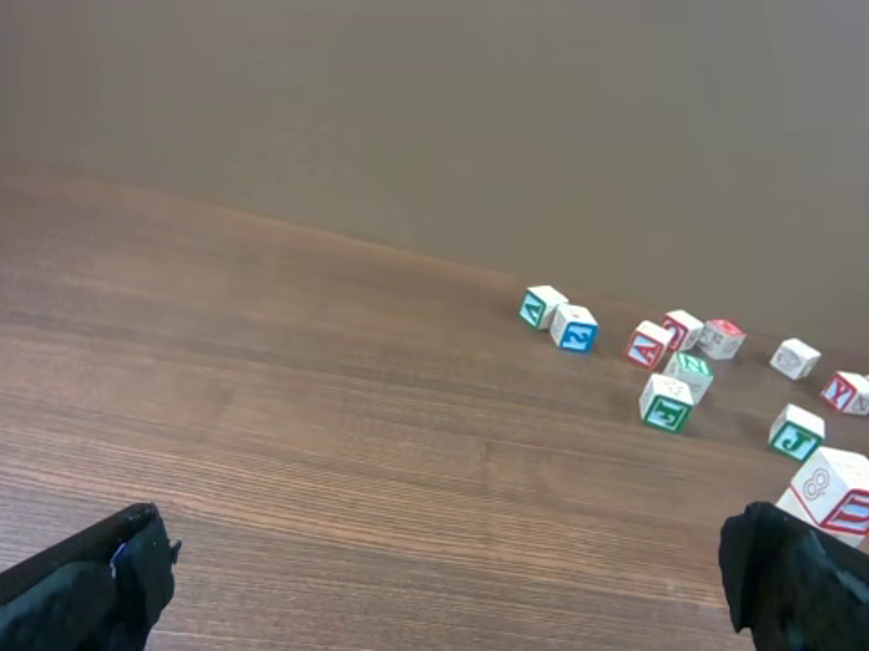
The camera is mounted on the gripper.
(1) Quick check: the green-lettered cube at 665,398 wider than 2 centimetres?
a: Yes b: No
Solution: a
